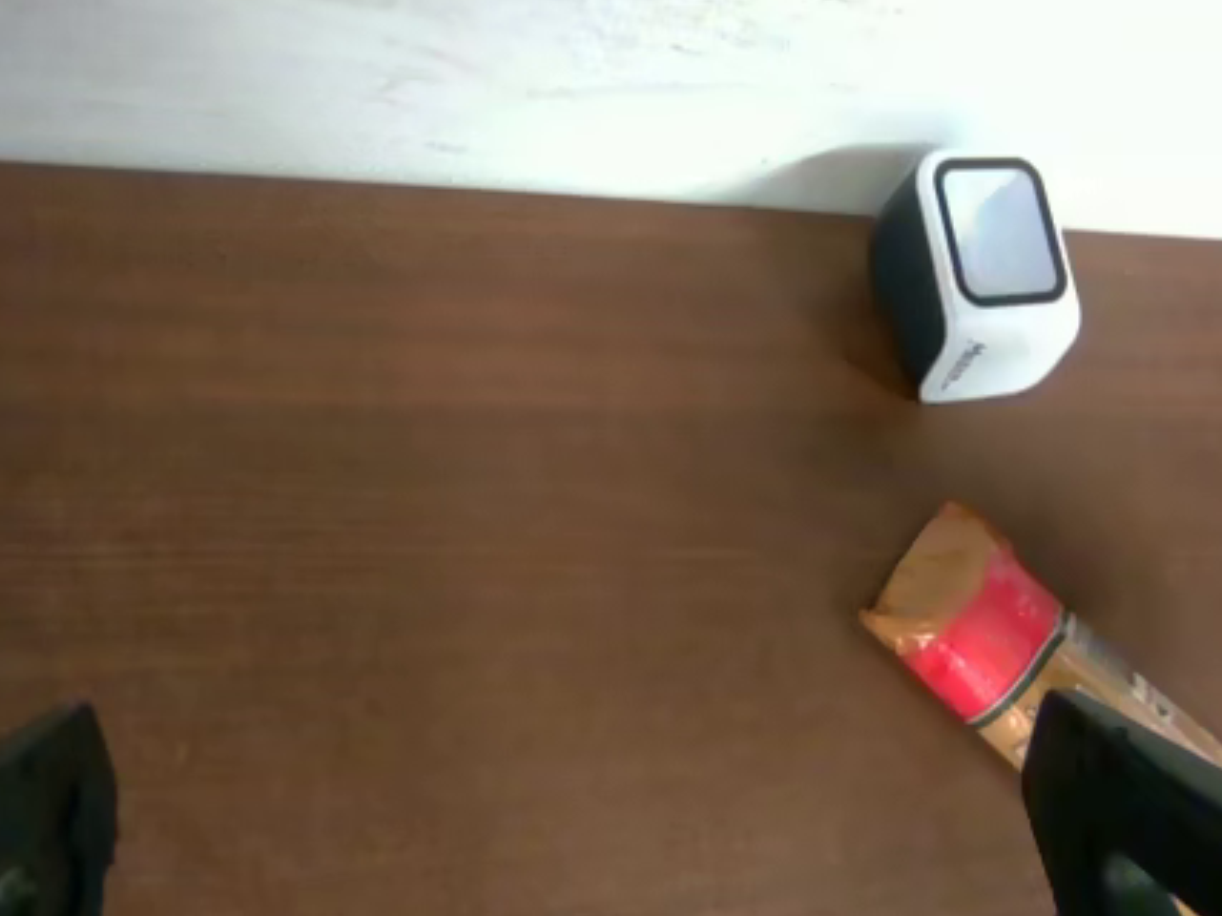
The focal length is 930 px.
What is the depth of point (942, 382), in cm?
52.1
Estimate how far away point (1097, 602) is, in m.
0.492
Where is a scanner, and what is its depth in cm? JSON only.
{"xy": [980, 270], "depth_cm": 50.1}
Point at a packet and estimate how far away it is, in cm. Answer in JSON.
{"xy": [971, 634], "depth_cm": 42.9}
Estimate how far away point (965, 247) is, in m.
0.501
